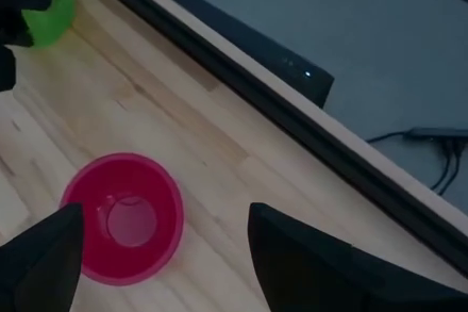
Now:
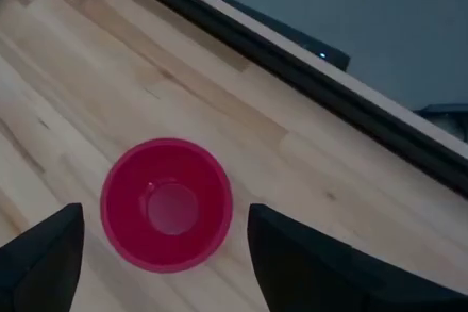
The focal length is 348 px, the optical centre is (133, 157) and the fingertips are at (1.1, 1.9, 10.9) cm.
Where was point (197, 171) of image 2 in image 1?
[154, 187]
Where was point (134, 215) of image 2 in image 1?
[94, 226]
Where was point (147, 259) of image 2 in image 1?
[103, 272]
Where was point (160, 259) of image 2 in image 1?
[115, 272]
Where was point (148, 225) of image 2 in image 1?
[106, 236]
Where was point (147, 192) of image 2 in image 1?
[107, 204]
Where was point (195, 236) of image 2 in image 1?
[149, 249]
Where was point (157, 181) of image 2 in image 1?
[117, 194]
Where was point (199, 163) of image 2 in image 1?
[156, 179]
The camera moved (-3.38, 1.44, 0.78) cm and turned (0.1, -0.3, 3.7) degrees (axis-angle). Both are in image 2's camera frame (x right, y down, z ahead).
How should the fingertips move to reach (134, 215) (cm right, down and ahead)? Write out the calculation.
Same point in image 1: (94, 226)
Lens distortion: small
With the camera's turn undone = (94, 226) rotated by (-0.1, 0.3, -3.7) degrees = (100, 229)
Disparity in x = 100 - 134 = -34 px
Pixels from centre = 100 - 133 = -33 px
Depth = (focal length * move right - pixels from centre * move ahead) / disparity = (348 * (-3.38) - (-33) * 0.78) / (-34) = (-1176.24 - (-25.74)) / (-34) = -1150.5 / (-34) = 33.8 cm
Right of the camera = (x - centre x) * depth / focal length = (134 - 133) * 33.8 / 348 = 0.1 cm
Down from the camera = (y - centre y) * depth / focal length = (215 - 157) * 33.8 / 348 = 5.6 cm
Offset = (right, down, depth) - fingertips = (0.1, 5.6, 33.8) - (1.1, 1.9, 10.9) = (-1.0, 3.7, 22.9) cm
Would closing now pinch that exact spot? no
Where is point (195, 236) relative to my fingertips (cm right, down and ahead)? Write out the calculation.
Same point in image 1: (149, 249)
Lens distortion: small
With the camera's turn undone = (149, 249) rotated by (-0.1, 0.3, -3.7) degrees = (157, 248)
Disparity in x = 157 - 195 = -38 px
Pixels from centre = 157 - 133 = 24 px
Depth = (focal length * move right - pixels from centre * move ahead) / disparity = (348 * (-3.38) - 24 * 0.78) / (-38) = (-1176.24 - 18.72) / (-38) = -1194.96 / (-38) = 31.4 cm
Right of the camera = (x - centre x) * depth / focal length = (195 - 133) * 31.4 / 348 = 5.6 cm
Down from the camera = (y - centre y) * depth / focal length = (236 - 157) * 31.4 / 348 = 7.1 cm
Offset = (right, down, depth) - fingertips = (5.6, 7.1, 31.4) - (1.1, 1.9, 10.9) = (4.5, 5.2, 20.5) cm
Would closing now pinch that exact spot? no
